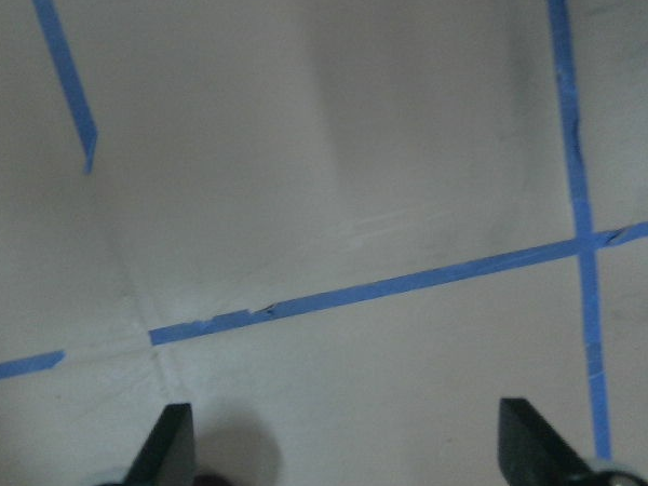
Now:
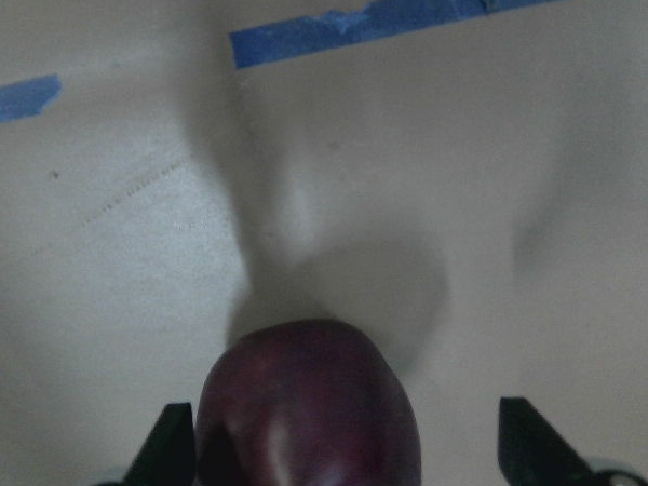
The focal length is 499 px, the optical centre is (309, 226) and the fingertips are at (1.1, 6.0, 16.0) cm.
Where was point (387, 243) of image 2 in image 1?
[241, 429]
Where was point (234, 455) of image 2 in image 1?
out of view
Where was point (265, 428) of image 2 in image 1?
out of view
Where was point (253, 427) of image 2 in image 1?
out of view
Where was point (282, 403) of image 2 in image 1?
out of view
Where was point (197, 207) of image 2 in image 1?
[134, 412]
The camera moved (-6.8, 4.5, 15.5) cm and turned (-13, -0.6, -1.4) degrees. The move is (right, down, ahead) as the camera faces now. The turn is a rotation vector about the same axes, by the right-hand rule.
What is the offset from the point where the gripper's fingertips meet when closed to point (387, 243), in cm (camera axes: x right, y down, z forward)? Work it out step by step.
Same point in image 1: (241, 429)
Lens distortion: small
Without the rotation = (241, 429) rotated by (13, 0.6, 1.4) degrees = (247, 305)
Shift in x = 247 − 387 = -140 px
Pixels from centre = 247 − 309 = -62 px
Depth = (focal length × move right − pixels from centre × move ahead) ÷ shift = (499 × (-6.8) − (-62) × 15.5) ÷ (-140) = (-3393.2 − (-961)) ÷ (-140) = -2432.2 ÷ (-140) = 17.4 cm
Right of the camera = (x − centre x) × depth ÷ focal length = (387 − 309) × 17.4 ÷ 499 = 2.7 cm
Down from the camera = (y − centre y) × depth ÷ focal length = (243 − 226) × 17.4 ÷ 499 = 0.6 cm
From the fingertips = (right, down, depth) − fingertips = (2.7, 0.6, 17.4) − (1.1, 6.0, 16.0) = (1.6, -5.4, 1.4) cm
Between the fingers? no
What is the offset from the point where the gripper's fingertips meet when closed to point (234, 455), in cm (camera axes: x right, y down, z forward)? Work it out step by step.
Same point in image 1: out of view, so can't triangulate
Depth by eye ≈ 14.3 cm
Right of the camera = (x − centre x) × depth ÷ focal length = (234 − 309) × 14.3 ÷ 499 = -2.1 cm
Down from the camera = (y − centre y) × depth ÷ focal length = (455 − 226) × 14.3 ÷ 499 = 6.6 cm
From the fingertips = (right, down, depth) − fingertips = (-2.1, 6.6, 14.3) − (1.1, 6.0, 16.0) = (-3.2, 0.6, -1.7) cm
Between the fingers? maybe
